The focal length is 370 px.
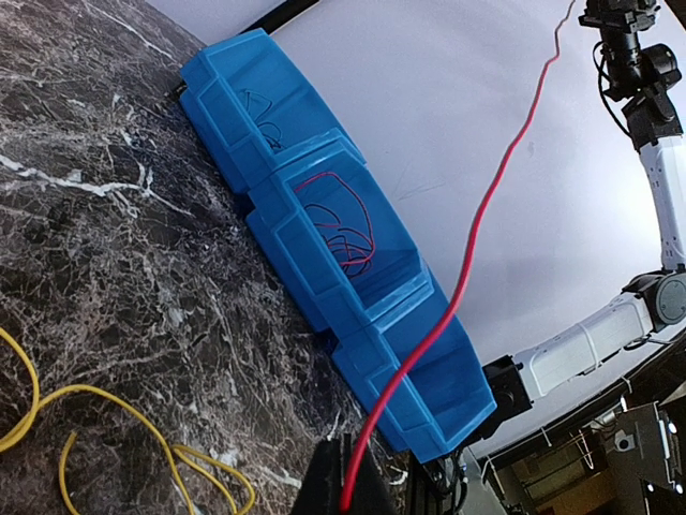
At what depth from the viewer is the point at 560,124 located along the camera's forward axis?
562 millimetres

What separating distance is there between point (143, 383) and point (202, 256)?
114 millimetres

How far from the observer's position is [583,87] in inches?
21.25

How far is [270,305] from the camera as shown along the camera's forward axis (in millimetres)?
291

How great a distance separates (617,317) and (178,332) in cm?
46.8

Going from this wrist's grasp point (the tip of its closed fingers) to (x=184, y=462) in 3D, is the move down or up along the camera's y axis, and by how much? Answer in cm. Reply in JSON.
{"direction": "down", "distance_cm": 3.5}

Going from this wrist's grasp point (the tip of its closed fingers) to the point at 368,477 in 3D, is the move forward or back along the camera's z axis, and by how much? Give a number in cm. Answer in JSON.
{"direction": "back", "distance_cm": 2.1}

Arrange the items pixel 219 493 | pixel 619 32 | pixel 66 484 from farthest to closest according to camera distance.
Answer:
pixel 619 32 > pixel 219 493 > pixel 66 484

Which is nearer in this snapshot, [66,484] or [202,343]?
[66,484]

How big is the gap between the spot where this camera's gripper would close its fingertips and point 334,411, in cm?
20.3

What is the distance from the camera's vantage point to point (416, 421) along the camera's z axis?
0.31 m

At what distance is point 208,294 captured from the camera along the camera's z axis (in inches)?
8.84

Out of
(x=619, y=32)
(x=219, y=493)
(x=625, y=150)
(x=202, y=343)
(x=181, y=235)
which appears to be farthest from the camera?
(x=625, y=150)

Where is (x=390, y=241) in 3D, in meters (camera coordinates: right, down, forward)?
(0.079, -0.024, 0.512)

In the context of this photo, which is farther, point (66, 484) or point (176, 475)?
point (176, 475)

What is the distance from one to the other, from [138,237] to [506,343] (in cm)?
63.8

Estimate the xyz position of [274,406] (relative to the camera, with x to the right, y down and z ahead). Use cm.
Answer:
(-3.8, 9.3, 21.9)

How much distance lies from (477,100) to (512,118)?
0.07 meters

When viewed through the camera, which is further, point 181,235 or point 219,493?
point 181,235

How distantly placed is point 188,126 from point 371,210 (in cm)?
27.6

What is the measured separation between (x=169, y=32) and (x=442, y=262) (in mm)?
585

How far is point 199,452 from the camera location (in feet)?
0.48

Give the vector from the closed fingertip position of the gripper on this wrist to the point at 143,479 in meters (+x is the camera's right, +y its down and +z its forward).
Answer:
(-0.077, 0.031, 0.020)

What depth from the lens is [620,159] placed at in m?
0.54

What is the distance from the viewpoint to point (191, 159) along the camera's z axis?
0.30 m

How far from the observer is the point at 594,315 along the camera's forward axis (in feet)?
1.26

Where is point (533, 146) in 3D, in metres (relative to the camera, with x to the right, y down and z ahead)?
(0.361, -0.204, 0.580)
